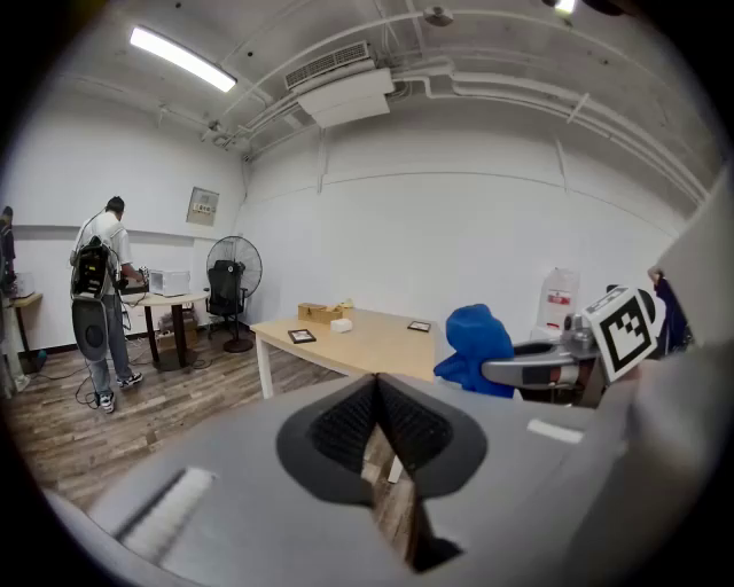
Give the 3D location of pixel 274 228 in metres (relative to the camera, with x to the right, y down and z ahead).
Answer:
(-1.352, -0.921, 2.202)

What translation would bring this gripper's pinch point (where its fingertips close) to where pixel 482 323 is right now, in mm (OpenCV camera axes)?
(129, -16, 76)

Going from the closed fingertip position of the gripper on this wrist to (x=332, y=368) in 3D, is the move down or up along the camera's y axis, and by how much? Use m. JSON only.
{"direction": "down", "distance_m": 0.263}

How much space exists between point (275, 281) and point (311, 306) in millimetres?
1423

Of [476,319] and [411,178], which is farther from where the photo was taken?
[411,178]

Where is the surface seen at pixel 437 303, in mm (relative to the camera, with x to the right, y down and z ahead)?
(587, 89, 1424)

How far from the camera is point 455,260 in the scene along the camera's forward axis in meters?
1.35

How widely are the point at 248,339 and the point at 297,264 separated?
1330 mm

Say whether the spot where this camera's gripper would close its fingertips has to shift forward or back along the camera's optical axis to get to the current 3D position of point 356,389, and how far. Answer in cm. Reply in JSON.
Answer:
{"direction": "back", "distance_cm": 2.3}

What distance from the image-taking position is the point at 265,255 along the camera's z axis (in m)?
2.29

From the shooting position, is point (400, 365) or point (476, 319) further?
point (400, 365)

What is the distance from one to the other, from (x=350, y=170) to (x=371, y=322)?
169.0 centimetres

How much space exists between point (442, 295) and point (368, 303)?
693mm

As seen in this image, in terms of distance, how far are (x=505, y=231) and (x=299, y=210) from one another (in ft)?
7.38

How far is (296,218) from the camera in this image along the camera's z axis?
6.651 ft

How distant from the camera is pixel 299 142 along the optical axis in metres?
2.00

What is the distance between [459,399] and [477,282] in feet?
4.89

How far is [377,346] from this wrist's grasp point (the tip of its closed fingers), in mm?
758

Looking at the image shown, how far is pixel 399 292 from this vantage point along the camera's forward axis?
1.56 meters

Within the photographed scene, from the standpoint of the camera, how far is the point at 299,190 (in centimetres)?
199.5

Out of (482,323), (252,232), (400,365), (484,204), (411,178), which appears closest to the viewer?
(482,323)

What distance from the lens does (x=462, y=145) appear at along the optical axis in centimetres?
123.3

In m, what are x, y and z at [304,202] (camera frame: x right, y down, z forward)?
(-0.824, -1.156, 1.971)

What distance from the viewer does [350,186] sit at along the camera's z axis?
1.71m

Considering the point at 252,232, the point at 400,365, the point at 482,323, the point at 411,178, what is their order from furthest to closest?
1. the point at 252,232
2. the point at 411,178
3. the point at 400,365
4. the point at 482,323

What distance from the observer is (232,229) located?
2.47 metres

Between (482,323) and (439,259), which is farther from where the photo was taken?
(439,259)
